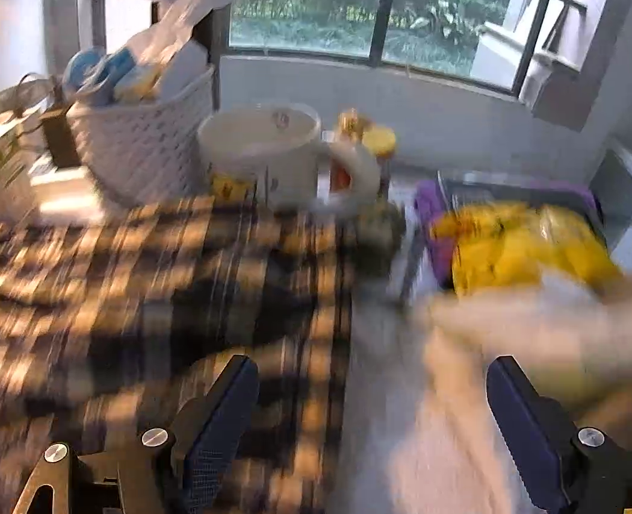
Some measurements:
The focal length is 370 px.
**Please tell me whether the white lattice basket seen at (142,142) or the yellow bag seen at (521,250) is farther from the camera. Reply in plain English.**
Of the white lattice basket seen at (142,142) and the yellow bag seen at (521,250), the camera is farther from the white lattice basket.

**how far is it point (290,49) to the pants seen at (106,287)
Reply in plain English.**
distance from point (290,49) to the pants seen at (106,287) is roughly 1.761 metres

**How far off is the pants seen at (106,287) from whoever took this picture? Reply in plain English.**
The distance from the camera to the pants seen at (106,287) is 0.205 metres.

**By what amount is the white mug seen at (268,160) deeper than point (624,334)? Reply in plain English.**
Along the depth axis, the white mug seen at (268,160) lies beyond point (624,334) by 0.151 metres.

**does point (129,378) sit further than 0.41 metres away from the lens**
no

